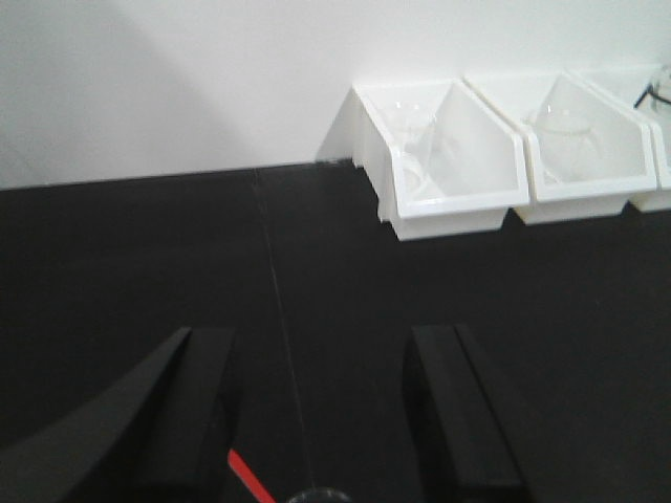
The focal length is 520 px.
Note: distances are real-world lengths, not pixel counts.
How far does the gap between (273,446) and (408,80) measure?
51.1 cm

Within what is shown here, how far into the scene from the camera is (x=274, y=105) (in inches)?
27.56

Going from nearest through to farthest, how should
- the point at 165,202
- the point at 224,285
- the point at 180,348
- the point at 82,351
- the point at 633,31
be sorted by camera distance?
the point at 180,348 → the point at 82,351 → the point at 224,285 → the point at 165,202 → the point at 633,31

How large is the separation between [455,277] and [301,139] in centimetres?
30.6

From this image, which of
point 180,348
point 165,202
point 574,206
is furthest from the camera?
point 165,202

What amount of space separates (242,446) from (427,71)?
53.6cm

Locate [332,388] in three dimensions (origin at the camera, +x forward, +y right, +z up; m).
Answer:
(0.454, 0.007, -0.140)

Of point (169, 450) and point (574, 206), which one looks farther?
point (574, 206)

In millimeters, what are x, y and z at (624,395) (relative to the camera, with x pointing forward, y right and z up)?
(451, 258, -145)

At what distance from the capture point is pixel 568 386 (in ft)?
1.502

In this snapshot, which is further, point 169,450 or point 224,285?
point 224,285

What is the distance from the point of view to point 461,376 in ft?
0.314

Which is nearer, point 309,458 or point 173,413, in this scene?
point 173,413

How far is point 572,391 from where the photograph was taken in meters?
0.454

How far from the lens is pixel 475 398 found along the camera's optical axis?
0.090m

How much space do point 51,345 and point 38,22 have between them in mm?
362

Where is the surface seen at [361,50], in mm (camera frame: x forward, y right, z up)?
(680, 47, 233)

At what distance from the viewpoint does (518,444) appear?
3.07 inches

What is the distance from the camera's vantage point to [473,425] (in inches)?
3.27

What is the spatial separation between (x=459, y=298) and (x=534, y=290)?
0.267ft

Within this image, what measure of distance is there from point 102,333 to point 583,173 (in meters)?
0.590

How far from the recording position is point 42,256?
0.588 meters

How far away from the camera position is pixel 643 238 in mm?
623
